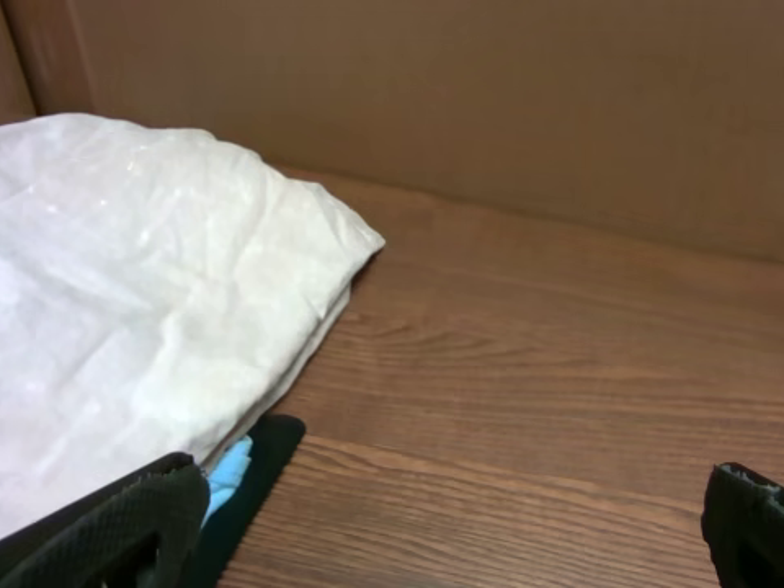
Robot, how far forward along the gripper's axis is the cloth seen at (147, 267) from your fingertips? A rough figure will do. 9 inches in the pointing direction.
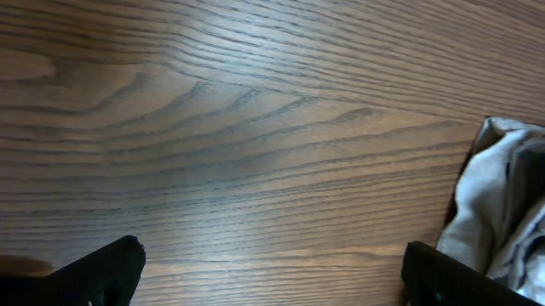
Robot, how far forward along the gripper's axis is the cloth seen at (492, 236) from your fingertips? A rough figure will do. 6 inches in the pointing direction.
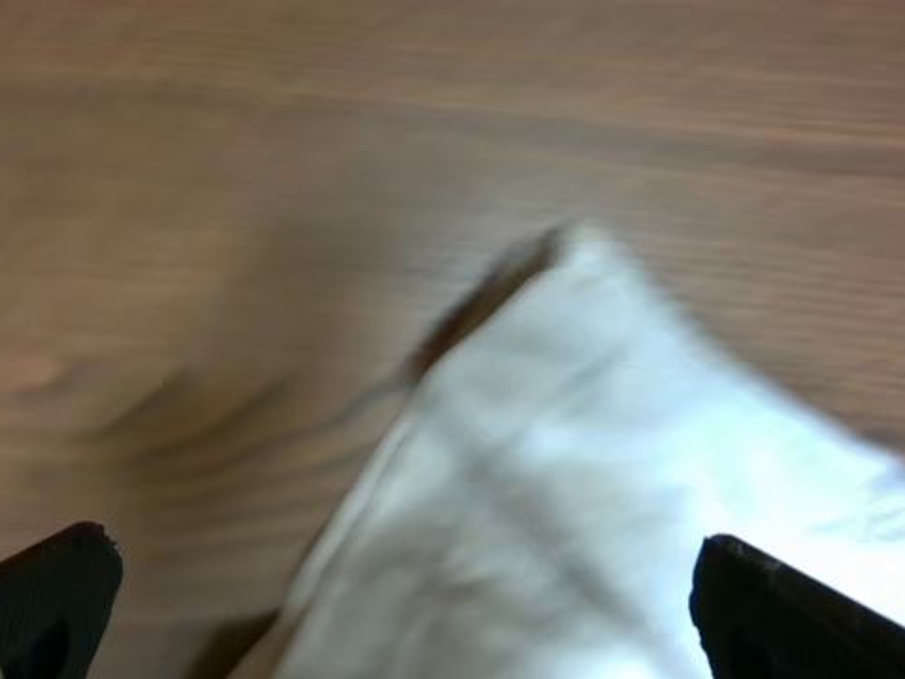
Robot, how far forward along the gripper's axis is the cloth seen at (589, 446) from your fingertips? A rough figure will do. 4 inches in the pointing direction.
